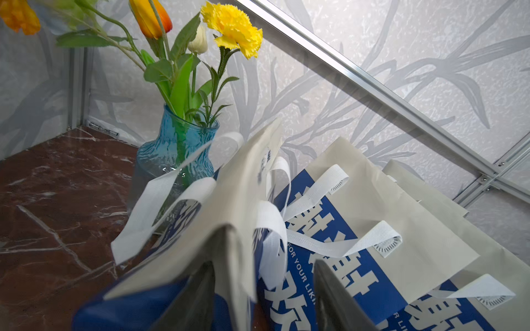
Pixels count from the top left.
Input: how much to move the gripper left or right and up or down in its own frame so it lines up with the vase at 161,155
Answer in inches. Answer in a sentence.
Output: Aligning the claw with the vase at 161,155 in the gripper's frame takes 6.2 in left and 1.1 in down.
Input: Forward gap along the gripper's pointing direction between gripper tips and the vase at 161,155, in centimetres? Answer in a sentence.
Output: Projected onto the approach axis, the distance from the fingertips to the vase at 161,155 comes to 19.6 cm.
